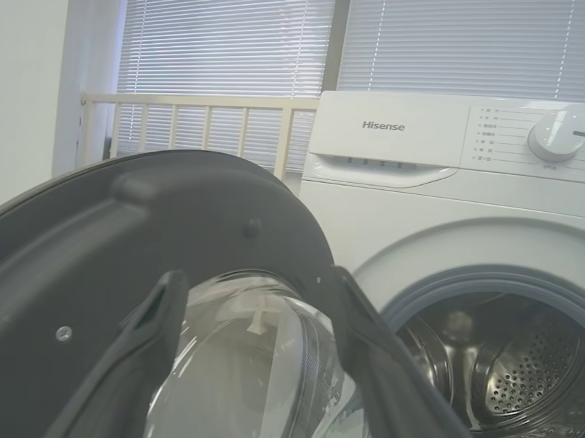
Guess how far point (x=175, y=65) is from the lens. 46.1 inches
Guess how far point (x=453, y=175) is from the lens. 16.6 inches
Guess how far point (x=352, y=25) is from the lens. 38.5 inches
